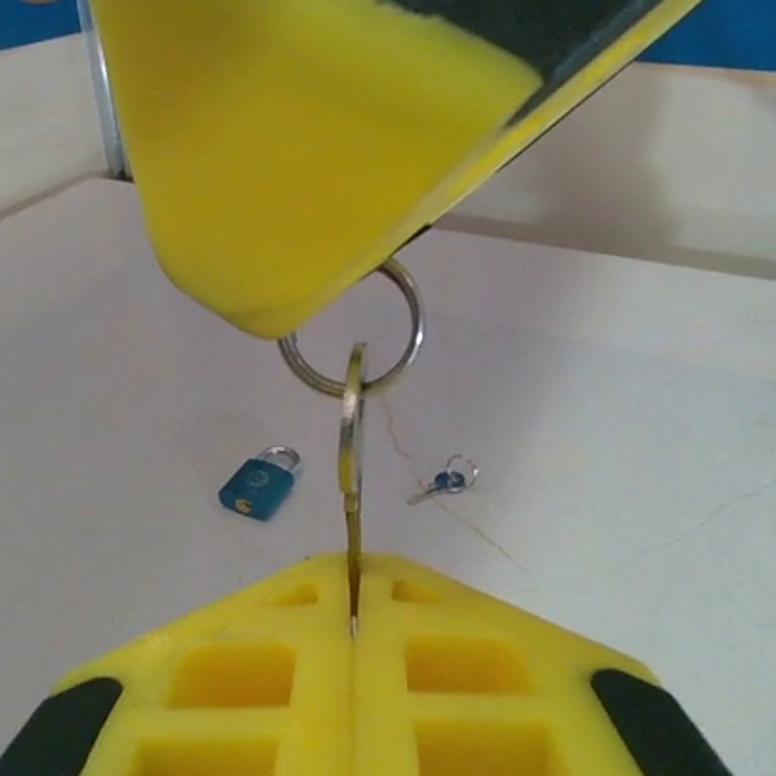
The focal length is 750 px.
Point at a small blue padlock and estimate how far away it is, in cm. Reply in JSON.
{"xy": [260, 486], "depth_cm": 32.8}
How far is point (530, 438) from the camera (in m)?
0.370
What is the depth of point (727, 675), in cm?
25.5
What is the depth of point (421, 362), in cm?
43.2
